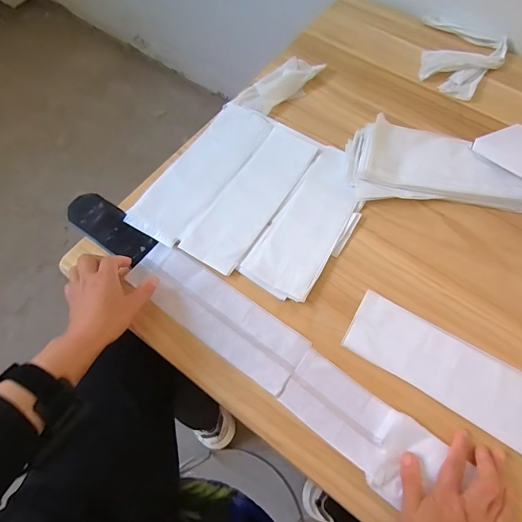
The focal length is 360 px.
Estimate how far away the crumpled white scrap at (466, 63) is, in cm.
63.8
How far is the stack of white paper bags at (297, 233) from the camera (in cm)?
50.2
